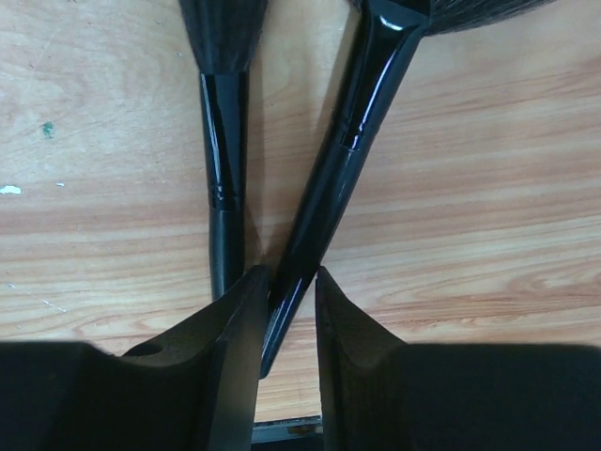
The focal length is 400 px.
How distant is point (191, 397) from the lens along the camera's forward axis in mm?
54

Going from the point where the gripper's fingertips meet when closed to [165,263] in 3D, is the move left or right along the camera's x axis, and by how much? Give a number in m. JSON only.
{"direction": "left", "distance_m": 0.044}

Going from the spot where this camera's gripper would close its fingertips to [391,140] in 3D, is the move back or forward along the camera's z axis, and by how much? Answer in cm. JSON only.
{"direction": "back", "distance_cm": 2.0}

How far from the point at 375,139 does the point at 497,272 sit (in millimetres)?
81

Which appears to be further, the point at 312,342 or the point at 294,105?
the point at 312,342

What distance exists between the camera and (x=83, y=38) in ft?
0.35

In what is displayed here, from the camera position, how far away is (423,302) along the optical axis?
0.17 m

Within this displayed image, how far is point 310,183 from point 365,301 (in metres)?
0.06

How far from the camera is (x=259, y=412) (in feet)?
0.65

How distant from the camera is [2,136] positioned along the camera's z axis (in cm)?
11.8

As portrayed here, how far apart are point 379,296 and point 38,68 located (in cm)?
13.7

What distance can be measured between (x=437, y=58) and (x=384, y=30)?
0.02 meters

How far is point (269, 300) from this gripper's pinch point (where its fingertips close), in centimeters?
1.3

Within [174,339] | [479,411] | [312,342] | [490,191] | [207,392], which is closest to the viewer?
[479,411]

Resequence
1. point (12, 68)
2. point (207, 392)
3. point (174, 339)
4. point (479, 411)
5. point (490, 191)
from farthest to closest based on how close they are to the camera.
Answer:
point (490, 191), point (12, 68), point (174, 339), point (207, 392), point (479, 411)

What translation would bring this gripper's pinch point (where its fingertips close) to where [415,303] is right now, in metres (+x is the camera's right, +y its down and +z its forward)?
(0.052, 0.013, 0.018)

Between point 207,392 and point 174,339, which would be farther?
point 174,339

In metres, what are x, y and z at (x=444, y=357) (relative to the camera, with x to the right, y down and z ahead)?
(0.012, 0.011, 0.033)

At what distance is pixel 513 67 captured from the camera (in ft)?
0.39

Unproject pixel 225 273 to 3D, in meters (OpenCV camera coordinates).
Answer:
(-0.026, 0.017, 0.143)

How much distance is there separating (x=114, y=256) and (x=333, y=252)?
0.08 meters

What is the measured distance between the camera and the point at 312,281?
0.15m

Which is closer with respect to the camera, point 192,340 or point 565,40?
point 192,340

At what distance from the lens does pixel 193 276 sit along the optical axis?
0.15 meters

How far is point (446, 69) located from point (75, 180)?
4.68 inches

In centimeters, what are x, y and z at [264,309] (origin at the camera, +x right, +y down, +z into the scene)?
(-1.2, 2.9, 13.9)

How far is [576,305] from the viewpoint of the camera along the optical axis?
0.18 m
